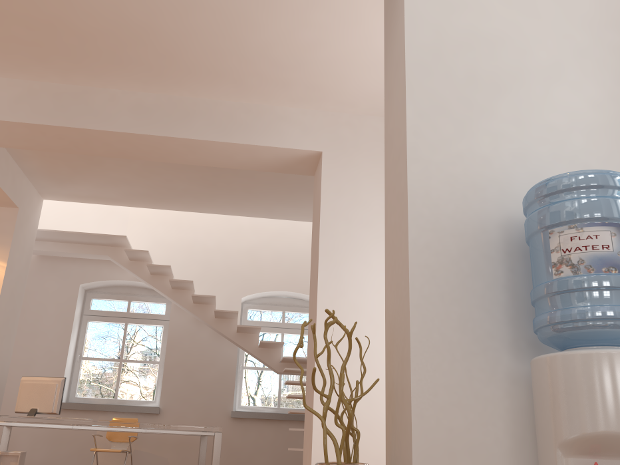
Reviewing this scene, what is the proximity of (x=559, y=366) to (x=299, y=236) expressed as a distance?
7287 mm

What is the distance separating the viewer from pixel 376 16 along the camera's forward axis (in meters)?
4.06

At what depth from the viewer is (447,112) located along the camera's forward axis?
2.45 meters

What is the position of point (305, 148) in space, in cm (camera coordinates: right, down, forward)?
(-4, -72, 507)

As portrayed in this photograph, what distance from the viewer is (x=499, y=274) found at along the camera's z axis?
2235 mm

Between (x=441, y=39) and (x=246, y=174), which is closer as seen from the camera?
(x=441, y=39)

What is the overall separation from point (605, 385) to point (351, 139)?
3717 mm

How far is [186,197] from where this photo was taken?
7180 millimetres

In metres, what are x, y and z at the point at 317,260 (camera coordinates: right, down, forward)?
(0.06, 0.23, 4.80)

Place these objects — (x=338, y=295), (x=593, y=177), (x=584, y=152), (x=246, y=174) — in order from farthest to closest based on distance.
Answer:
(x=246, y=174)
(x=338, y=295)
(x=584, y=152)
(x=593, y=177)

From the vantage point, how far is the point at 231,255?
8759 mm

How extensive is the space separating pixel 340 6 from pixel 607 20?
5.89ft

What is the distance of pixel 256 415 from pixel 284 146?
4.37 metres

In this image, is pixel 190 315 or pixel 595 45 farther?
pixel 190 315

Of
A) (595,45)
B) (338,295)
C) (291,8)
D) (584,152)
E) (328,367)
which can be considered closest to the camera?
(328,367)

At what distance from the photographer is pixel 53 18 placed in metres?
4.19

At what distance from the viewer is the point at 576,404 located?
172cm

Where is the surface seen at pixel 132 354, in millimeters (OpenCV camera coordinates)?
(-3058, 2099, 10107)

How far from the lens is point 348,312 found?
464cm

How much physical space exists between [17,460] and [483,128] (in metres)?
5.78

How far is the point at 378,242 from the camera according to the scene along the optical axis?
4.87 metres

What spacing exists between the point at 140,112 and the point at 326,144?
161 centimetres

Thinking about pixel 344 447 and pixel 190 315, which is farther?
pixel 190 315
